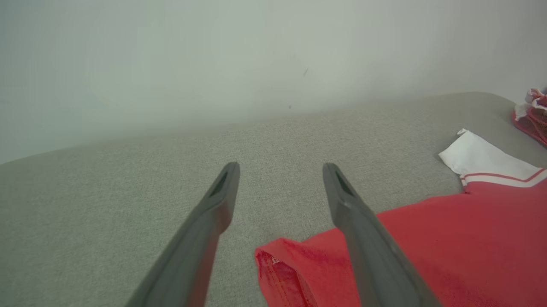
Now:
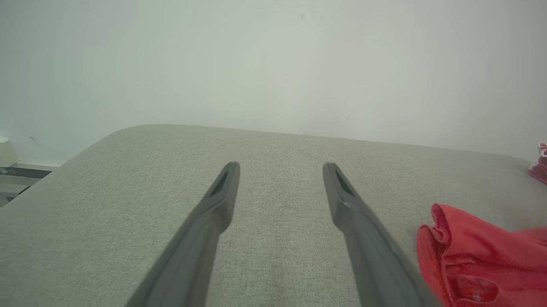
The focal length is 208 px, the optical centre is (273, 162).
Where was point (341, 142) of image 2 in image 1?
[307, 134]
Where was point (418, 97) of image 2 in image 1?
[386, 31]
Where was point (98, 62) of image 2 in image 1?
out of view
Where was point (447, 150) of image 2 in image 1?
[429, 108]
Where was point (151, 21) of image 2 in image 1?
out of view
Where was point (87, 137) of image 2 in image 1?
out of view
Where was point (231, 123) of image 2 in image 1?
[146, 115]
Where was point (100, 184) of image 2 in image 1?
out of view
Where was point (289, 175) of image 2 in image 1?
[249, 250]
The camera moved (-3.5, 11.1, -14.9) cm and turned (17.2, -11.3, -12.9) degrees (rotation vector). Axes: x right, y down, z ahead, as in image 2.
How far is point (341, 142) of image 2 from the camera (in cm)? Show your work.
Match in image 1: (307, 134)
Lens distortion: small
Corrected for the turn = (307, 134) rotated by (-17.2, 11.3, 12.9) degrees = (350, 211)
Shift in y = 211 - 142 = 69 px
Pixels from centre = 211 - 162 = 49 px
Depth = (focal length × move down - pixels from centre × move ahead) / shift = (208 × 11.1 - 49 × (-14.9)) / 69 = (2308.8 - (-730.1)) / 69 = 3038.9 / 69 = 44.0 cm
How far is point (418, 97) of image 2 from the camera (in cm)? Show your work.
Match in image 1: (386, 31)
Lens distortion: small
Corrected for the turn = (386, 31) rotated by (-17.2, 11.3, 12.9) degrees = (449, 126)
Shift in x = 449 - 418 = 31 px
Pixels from centre = 449 - 273 = 176 px
Depth = (focal length × move right - pixels from centre × move ahead) / shift = (208 × (-3.5) - 176 × (-14.9)) / 31 = (-728 - (-2622.4)) / 31 = 1894.4 / 31 = 61.1 cm
